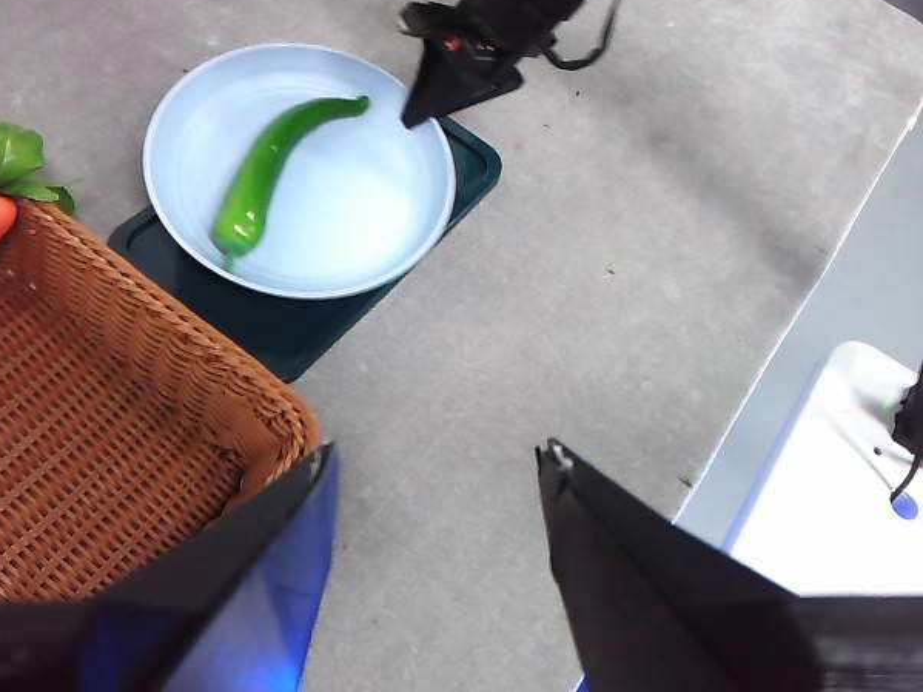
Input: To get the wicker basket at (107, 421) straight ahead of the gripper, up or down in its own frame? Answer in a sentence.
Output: In the end effector's frame, the vertical direction toward the wicker basket at (107, 421) is down.
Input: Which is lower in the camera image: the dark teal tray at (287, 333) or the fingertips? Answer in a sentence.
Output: The fingertips are lower in the camera image.
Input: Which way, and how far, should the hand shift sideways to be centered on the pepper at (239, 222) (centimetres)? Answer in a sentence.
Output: Lining my fingers up with the pepper at (239, 222) takes a sideways move of 13.7 cm left.
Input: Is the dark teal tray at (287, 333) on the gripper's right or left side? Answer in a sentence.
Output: Relative to my fingers, the dark teal tray at (287, 333) is on my left.
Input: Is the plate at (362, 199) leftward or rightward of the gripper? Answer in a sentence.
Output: To line up with the plate at (362, 199), the gripper must shift left.
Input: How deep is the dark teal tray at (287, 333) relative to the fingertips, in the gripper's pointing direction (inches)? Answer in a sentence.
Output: The approach depth from the fingertips to the dark teal tray at (287, 333) is about 12.4 in.
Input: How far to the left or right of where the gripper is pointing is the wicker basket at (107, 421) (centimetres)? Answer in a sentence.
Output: The side offset from the fingertips to the wicker basket at (107, 421) works out to 19.4 cm left.
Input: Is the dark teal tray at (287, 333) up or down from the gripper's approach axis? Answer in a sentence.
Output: For pointing at the dark teal tray at (287, 333), the required vertical shift in the end effector's frame is down.
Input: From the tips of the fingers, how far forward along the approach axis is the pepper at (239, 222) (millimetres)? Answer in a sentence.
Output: Along the gripper's pointing direction, the pepper at (239, 222) lies ahead of the fingertips by 353 mm.
